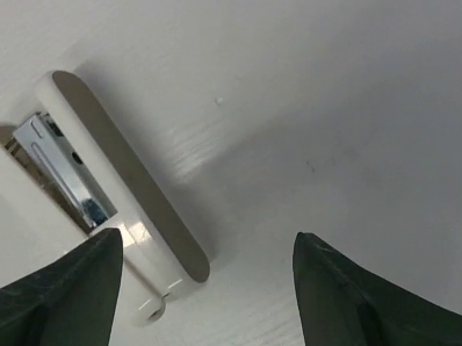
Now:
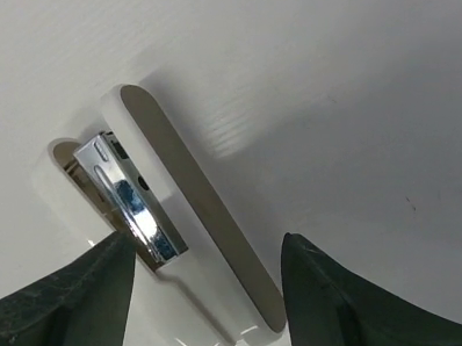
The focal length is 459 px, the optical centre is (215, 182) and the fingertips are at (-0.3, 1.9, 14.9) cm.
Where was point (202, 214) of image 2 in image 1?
[129, 183]
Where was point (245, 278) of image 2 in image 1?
[169, 236]
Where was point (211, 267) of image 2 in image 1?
[138, 228]
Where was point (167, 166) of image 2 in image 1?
[98, 141]
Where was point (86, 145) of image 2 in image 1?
[24, 125]
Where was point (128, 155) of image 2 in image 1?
[62, 133]
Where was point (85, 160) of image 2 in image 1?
[23, 138]
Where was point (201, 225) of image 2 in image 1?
[129, 192]
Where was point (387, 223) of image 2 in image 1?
[292, 184]
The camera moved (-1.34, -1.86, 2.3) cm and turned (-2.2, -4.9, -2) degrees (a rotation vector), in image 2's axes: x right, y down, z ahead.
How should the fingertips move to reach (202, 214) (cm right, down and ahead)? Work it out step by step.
Same point in image 1: (129, 183)
Lens distortion: small
With the camera's turn undone = (129, 183) rotated by (2.2, 4.9, 2) degrees = (169, 163)
Disparity in y = 163 − 214 = -51 px
Pixels from centre = 163 − 182 = -19 px
Depth = (focal length × move down − pixels from centre × move ahead) / disparity = (459 × (-1.86) − (-19) × 2.3) / (-51) = (-853.74 − (-43.7)) / (-51) = -810.04 / (-51) = 15.9 cm
Right of the camera = (x − centre x) × depth / focal length = (202 − 215) × 15.9 / 459 = -0.5 cm
Down from the camera = (y − centre y) × depth / focal length = (214 − 182) × 15.9 / 459 = 1.1 cm
From the fingertips = (right, down, depth) − fingertips = (-0.5, 1.1, 15.9) − (-0.3, 1.9, 14.9) = (-0.2, -0.8, 1.0) cm
If I closed now, would that point be between the fingertips? maybe
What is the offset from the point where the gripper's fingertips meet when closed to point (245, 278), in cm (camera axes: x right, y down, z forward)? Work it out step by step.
Same point in image 1: (169, 236)
Lens distortion: small
With the camera's turn undone = (169, 236) rotated by (2.2, 4.9, 2) degrees = (207, 217)
Disparity in y = 217 − 278 = -61 px
Pixels from centre = 217 − 182 = 35 px
Depth = (focal length × move down − pixels from centre × move ahead) / disparity = (459 × (-1.86) − 35 × 2.3) / (-61) = (-853.74 − 80.5) / (-61) = -934.24 / (-61) = 15.3 cm
Right of the camera = (x − centre x) × depth / focal length = (245 − 215) × 15.3 / 459 = 1.0 cm
Down from the camera = (y − centre y) × depth / focal length = (278 − 182) × 15.3 / 459 = 3.2 cm
From the fingertips = (right, down, depth) − fingertips = (1.0, 3.2, 15.3) − (-0.3, 1.9, 14.9) = (1.3, 1.3, 0.4) cm
If I closed now, would that point be between the fingertips? maybe
